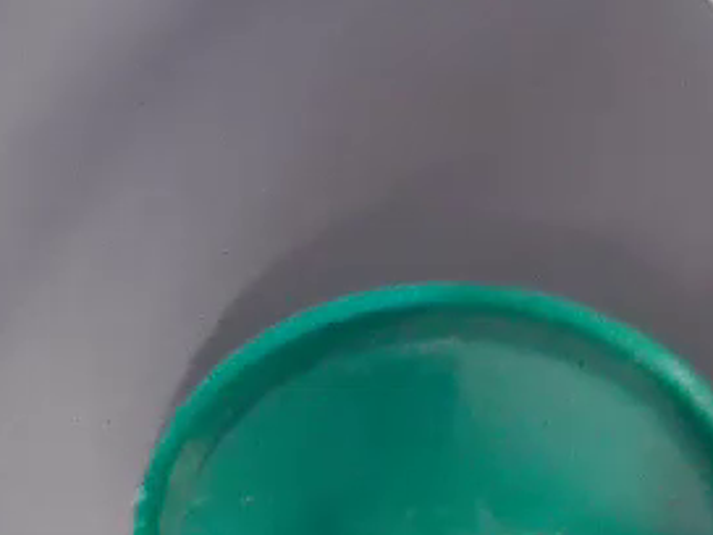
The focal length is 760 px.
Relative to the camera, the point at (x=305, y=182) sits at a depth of 8.9 cm.
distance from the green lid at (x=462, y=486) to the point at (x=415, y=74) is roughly 5.0 cm
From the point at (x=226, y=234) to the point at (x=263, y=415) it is 2.2 cm.
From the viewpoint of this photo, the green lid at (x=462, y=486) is 8.5 cm away.
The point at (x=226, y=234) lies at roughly 9.0 cm from the camera.
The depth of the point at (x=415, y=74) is 8.9 cm.
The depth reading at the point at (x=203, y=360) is 8.9 cm.
